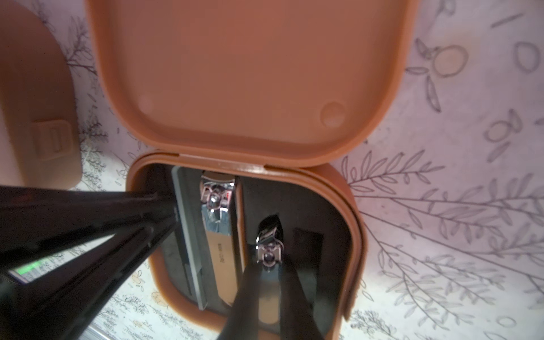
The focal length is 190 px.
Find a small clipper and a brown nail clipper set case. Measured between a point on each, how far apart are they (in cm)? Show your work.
Small clipper: pixel (218, 184), depth ≈ 8.4 cm
Brown nail clipper set case: pixel (221, 57), depth ≈ 7.1 cm
Gap in the image plane ≈ 4.5 cm
Depth gap = 8.4 - 7.1 = 1.3 cm
Straight-line distance = sqrt(gap in the image plane^2 + depth gap^2) = sqrt(4.5^2 + 1.3^2) = 4.7 cm
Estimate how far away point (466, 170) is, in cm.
6.7
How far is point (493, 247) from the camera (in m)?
0.074
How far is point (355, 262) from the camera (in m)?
0.083
